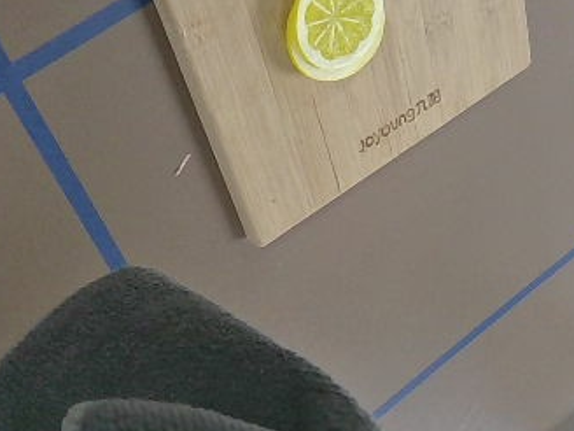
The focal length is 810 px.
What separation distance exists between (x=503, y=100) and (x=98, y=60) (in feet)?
1.035

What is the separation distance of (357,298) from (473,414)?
0.226 m

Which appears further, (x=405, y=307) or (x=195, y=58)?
(x=405, y=307)

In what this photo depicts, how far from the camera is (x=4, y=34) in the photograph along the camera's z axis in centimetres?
37.2

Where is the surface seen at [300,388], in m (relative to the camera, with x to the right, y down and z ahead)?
(0.003, 0.034, 0.161)

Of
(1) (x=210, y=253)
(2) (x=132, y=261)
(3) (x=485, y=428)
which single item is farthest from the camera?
(3) (x=485, y=428)

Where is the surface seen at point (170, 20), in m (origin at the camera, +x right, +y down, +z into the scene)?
(-0.058, -0.098, 0.405)

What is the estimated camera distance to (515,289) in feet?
2.302

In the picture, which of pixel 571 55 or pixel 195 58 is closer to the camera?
pixel 195 58

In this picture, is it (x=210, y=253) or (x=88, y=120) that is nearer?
(x=88, y=120)

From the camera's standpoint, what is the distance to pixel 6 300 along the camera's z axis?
0.427 metres

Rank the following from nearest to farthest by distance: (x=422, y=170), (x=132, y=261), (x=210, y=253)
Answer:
(x=132, y=261)
(x=210, y=253)
(x=422, y=170)

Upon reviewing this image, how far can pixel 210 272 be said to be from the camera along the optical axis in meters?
0.500

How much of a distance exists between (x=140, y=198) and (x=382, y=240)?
0.654 ft

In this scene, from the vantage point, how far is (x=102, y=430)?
5.29 inches

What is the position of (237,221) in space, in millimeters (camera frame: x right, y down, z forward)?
(-30, 4, 496)

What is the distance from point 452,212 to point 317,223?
13.0 cm

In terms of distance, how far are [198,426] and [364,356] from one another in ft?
1.623

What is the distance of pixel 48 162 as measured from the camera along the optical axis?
0.410 m

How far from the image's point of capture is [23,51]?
1.248 ft

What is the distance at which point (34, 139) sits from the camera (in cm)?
40.0

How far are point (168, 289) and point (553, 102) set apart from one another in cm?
50.7

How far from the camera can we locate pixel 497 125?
1.979ft
